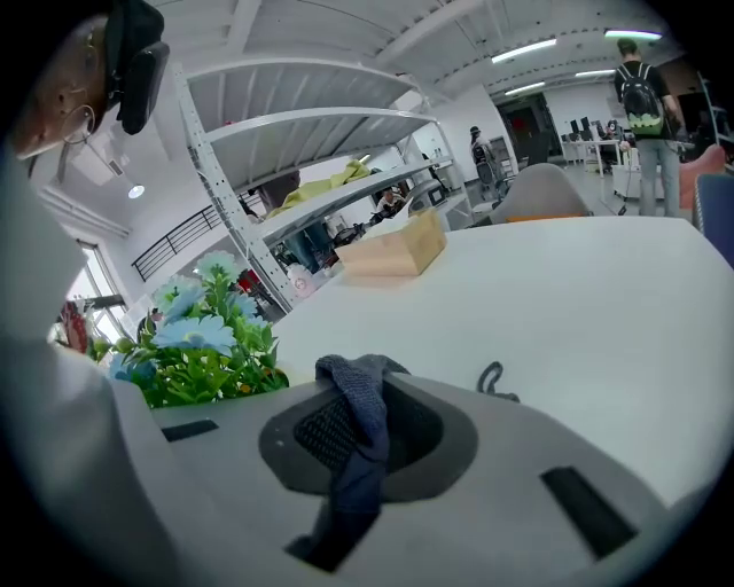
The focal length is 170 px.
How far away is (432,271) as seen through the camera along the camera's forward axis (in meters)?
0.27

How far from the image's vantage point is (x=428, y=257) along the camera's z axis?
286 mm

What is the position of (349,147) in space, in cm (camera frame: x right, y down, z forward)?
(-19.7, -121.3, 123.3)

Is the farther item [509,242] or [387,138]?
[387,138]

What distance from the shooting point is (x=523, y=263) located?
0.18 meters

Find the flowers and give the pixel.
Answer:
[202,343]

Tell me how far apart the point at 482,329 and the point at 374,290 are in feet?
0.66

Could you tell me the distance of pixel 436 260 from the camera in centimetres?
29.2

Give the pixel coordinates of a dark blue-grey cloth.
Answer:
[358,412]

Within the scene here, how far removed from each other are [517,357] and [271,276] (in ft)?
2.11

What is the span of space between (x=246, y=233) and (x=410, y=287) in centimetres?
55.3

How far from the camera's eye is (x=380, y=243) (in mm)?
293

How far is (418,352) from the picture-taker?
159mm

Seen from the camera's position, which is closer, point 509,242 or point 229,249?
point 509,242

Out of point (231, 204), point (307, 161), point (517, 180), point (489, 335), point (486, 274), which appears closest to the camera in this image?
point (489, 335)

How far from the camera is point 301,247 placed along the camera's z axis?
145.1 cm

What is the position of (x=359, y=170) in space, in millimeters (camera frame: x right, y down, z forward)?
(-64, -596, 767)

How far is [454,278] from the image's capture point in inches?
8.97

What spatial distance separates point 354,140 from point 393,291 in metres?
1.50

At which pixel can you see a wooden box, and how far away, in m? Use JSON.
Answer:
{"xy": [395, 250], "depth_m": 0.277}
